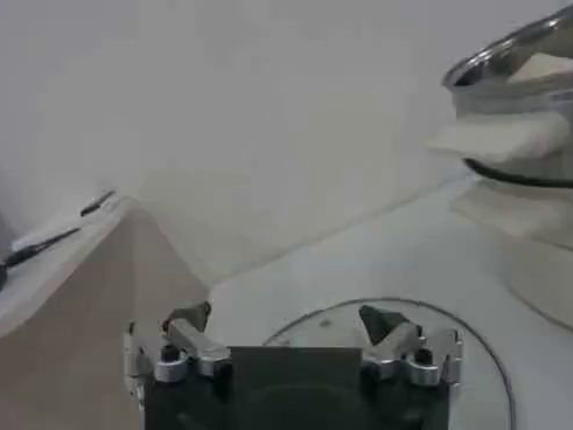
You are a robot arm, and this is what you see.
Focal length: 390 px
- Range to the spot at 535,259? Answer in a sentence.
- The camera is 0.332 metres from the spot at 535,259.
- Quick one: depth of the spot at 489,299? Answer in a sentence.
- It's about 0.406 metres away.
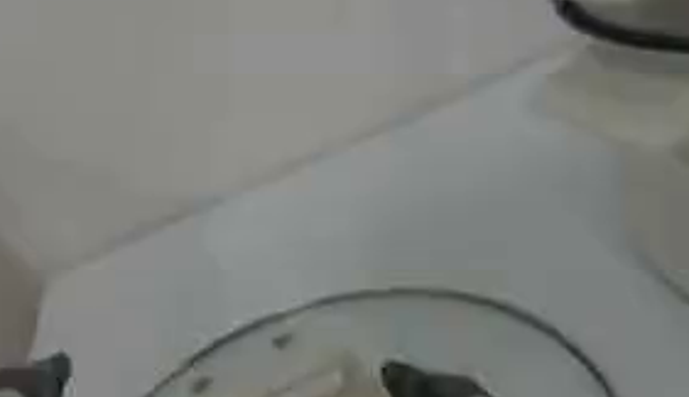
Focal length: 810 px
- Range to the spot at 398,243? Answer in a sentence.
- The camera is 0.551 metres from the spot at 398,243.
- Quick one: depth of the spot at 685,50? Answer in a sentence.
- It's about 0.317 metres away.
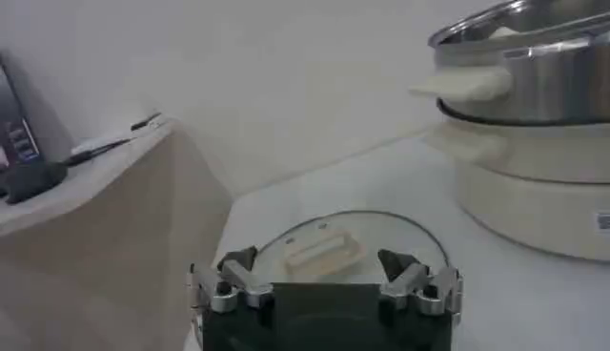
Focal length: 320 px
- Range to the spot at 476,215? Answer in a sentence.
- The camera is 0.383 metres from the spot at 476,215.
- Quick one: depth of the spot at 520,301? Answer in a sentence.
- It's about 0.290 metres away.
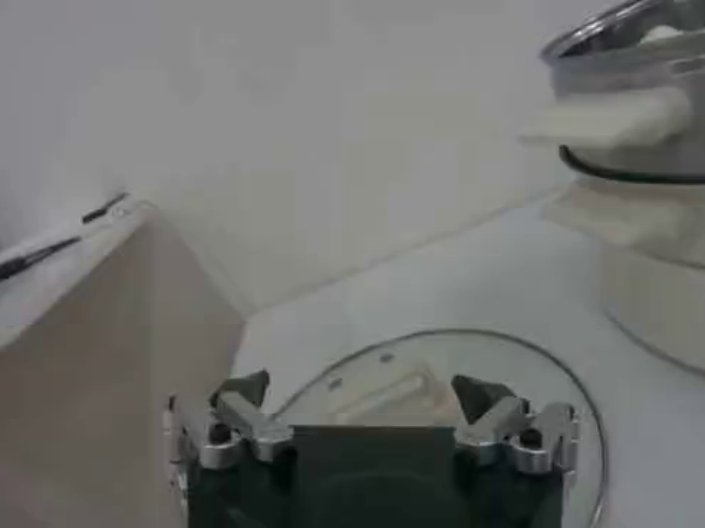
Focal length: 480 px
- Range to the spot at 98,451? Answer in a sentence.
- The camera is 0.752 metres from the spot at 98,451.
- Quick one: depth of the spot at 206,170? Answer in a sentence.
- It's about 0.610 metres away.
